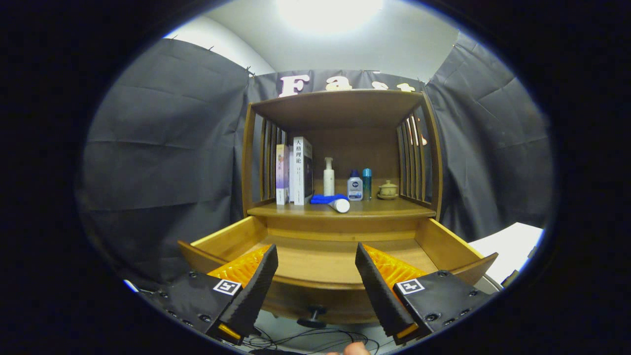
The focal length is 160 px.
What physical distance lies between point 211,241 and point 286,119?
0.544 metres

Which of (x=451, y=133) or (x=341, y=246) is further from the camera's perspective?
(x=451, y=133)

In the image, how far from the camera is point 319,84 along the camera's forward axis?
1364 millimetres

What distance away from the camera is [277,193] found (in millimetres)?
548

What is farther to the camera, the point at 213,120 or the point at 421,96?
the point at 213,120

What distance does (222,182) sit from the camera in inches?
33.93

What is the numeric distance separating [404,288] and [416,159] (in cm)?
52.7

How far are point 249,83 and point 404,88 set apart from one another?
1753mm

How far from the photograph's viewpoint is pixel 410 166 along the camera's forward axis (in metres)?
0.522

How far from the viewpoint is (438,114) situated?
1069mm

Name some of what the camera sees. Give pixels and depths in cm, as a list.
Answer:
- white pump bottle [329,176]: 62.4 cm
- wooden drawer [315,256]: 36.9 cm
- countertop stand upright books [296,173]: 54.8 cm
- white cap [343,206]: 40.6 cm
- lidded ceramic cup [388,190]: 58.9 cm
- small grey-white bottle [355,187]: 60.1 cm

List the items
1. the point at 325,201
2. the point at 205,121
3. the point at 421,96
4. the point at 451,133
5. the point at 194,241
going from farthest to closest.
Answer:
the point at 451,133 → the point at 205,121 → the point at 194,241 → the point at 325,201 → the point at 421,96

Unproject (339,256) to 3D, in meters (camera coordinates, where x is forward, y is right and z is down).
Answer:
(0.365, 0.049, 0.208)

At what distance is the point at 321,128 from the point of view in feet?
2.302

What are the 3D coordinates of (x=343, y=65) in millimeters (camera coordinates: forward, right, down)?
(2243, 444, -2581)

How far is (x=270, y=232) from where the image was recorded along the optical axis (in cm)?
50.7

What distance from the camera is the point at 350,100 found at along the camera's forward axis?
0.436m

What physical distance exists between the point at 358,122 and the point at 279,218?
52.7 cm
